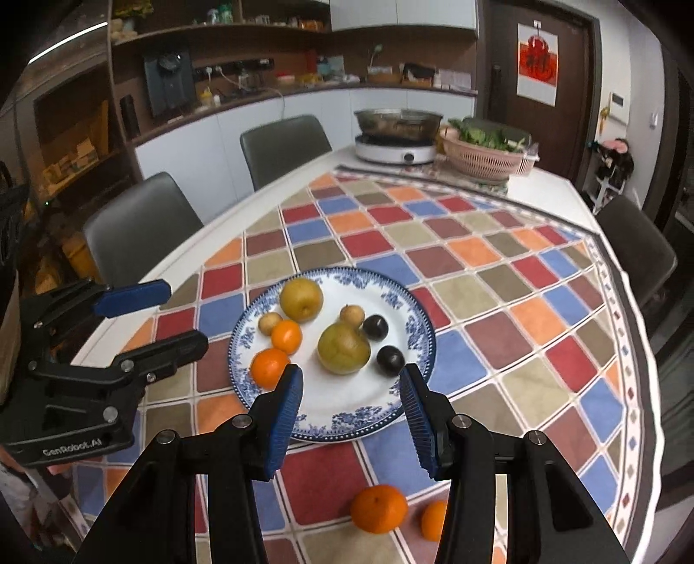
Q: Guess how far pixel [504, 441] is from the lens.
A: 68 mm
Q: In this picture, how far from the camera is pixel [195, 418]?
A: 219 mm
Q: Next: depth of pixel [342, 89] minus depth of pixel [555, 264].
A: 1066 mm
